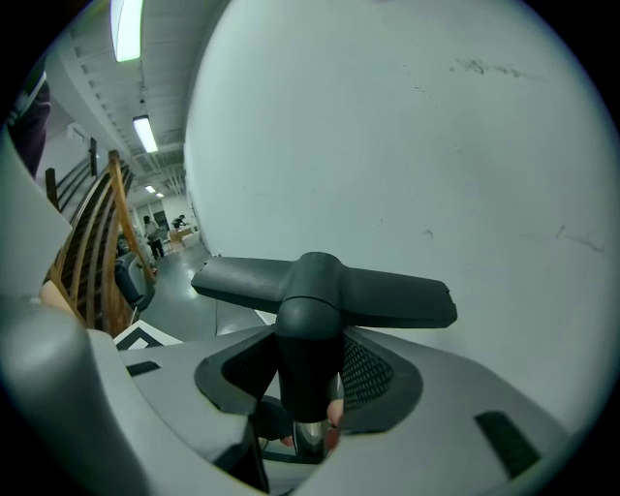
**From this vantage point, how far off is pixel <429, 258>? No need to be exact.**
15 cm

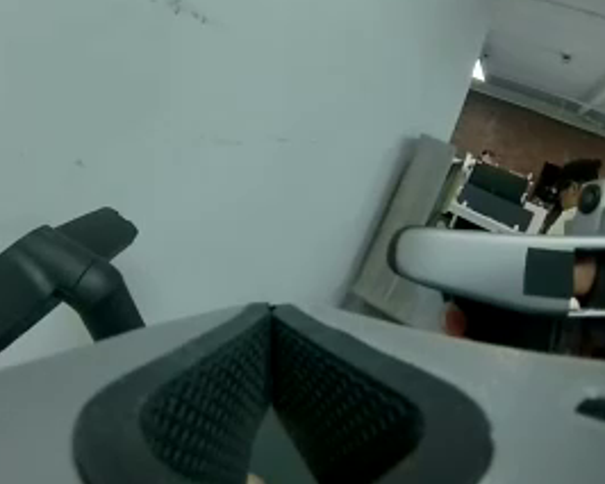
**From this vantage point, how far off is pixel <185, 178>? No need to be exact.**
44 cm

